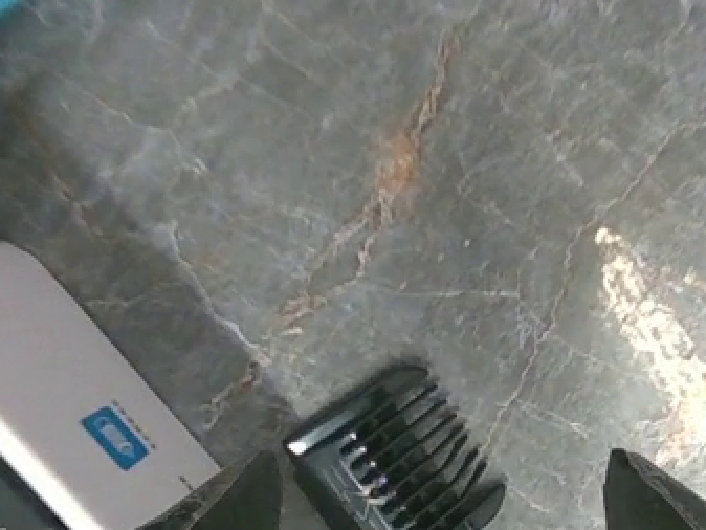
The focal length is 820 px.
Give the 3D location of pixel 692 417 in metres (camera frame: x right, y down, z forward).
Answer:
(0.090, 0.040, 0.206)

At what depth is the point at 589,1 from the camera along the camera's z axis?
20.1 cm

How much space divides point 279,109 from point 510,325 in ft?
0.26

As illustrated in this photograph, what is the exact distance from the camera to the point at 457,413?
0.22 m

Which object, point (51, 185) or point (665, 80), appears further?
point (51, 185)

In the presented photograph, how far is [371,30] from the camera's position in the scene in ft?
0.69

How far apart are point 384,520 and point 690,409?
0.284 feet

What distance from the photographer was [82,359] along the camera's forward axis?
0.21 metres

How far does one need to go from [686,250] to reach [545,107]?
5.1cm

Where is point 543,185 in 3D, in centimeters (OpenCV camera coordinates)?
(4.8, -2.0, 20.7)

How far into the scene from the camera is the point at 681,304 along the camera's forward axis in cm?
20.4

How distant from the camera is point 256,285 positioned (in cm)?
22.2

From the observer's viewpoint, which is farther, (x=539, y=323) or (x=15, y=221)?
(x=15, y=221)

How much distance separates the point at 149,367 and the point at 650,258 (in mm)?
137

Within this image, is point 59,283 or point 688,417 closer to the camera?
point 688,417

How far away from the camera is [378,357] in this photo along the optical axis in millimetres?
218

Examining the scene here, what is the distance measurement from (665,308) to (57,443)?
14.8 cm

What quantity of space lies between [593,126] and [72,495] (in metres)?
0.15

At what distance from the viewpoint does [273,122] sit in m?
0.22

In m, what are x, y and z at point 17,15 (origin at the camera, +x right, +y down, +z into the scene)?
(-0.084, -0.062, 0.226)

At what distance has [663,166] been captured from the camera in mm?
201
